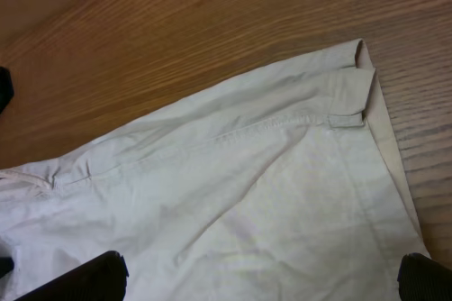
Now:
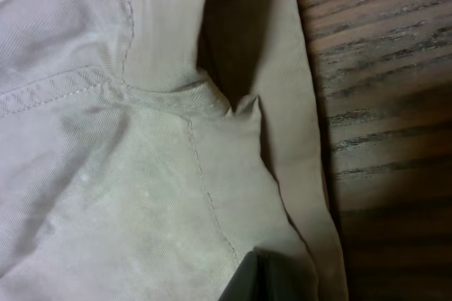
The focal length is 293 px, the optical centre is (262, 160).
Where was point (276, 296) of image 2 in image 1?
on the gripper
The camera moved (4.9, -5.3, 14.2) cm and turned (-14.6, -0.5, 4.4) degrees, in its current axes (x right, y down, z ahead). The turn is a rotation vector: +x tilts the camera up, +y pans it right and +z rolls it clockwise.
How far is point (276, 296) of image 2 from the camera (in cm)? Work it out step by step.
In image 1: it moves with the camera, so can't triangulate
Estimated depth ≈ 6.4 cm
